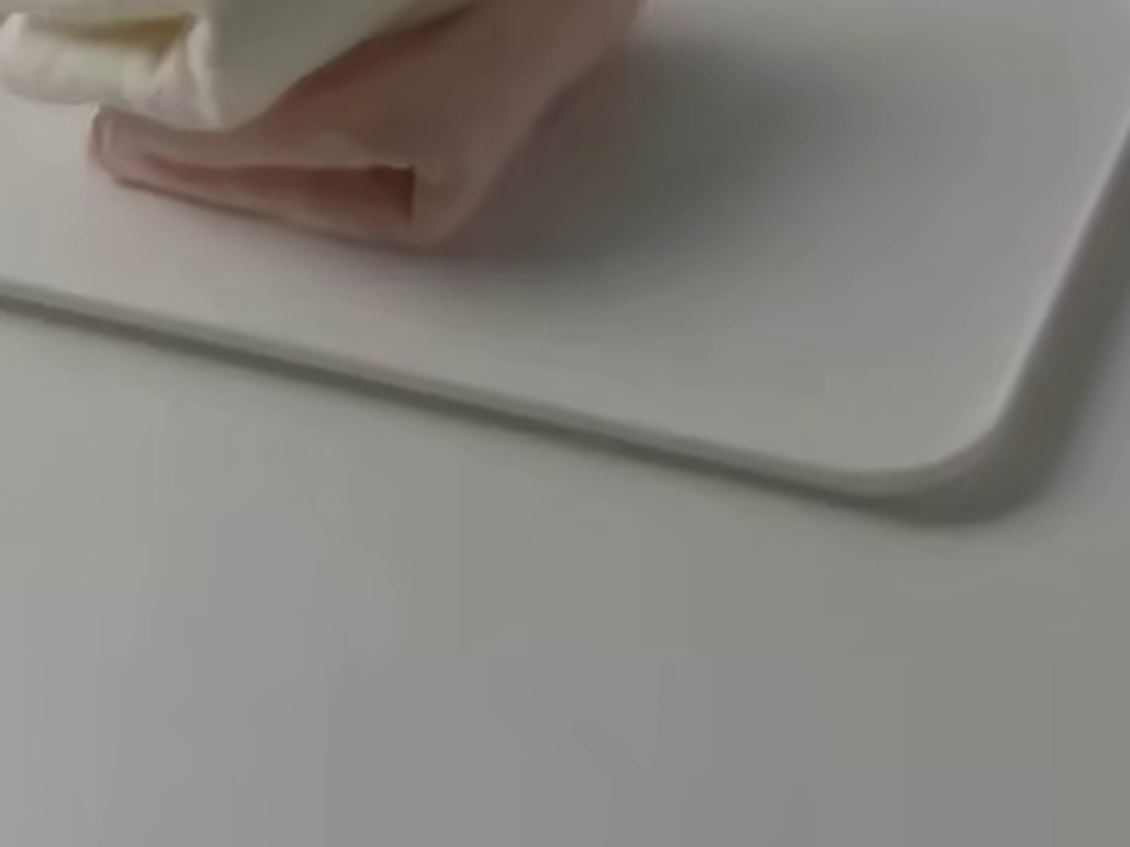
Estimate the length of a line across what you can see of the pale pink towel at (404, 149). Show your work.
Actual span ≈ 5.0 cm
Edges: (365, 47), (441, 243)
Apparent span = √((441 − 365)² + (243 − 47)²) = 210 px
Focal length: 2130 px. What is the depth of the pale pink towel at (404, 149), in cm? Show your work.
Depth = focal length × actual span / apparent span = 2130 × 5.0 / 210 = 50.7 cm
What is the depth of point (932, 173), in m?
0.594
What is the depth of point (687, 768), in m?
0.464
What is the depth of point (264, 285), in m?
0.561
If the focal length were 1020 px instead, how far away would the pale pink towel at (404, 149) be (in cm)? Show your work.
Depth = focal length × actual span / apparent span = 1020 × 5.0 / 210 = 24.3 cm
